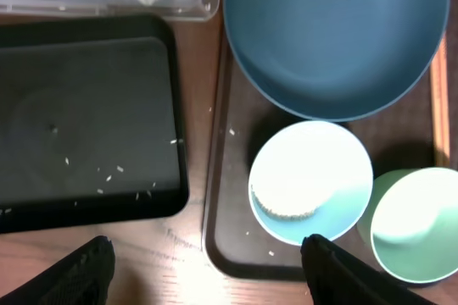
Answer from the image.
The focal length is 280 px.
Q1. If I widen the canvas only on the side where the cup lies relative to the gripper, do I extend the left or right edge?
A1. right

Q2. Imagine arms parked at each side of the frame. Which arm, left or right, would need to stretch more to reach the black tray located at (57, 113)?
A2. right

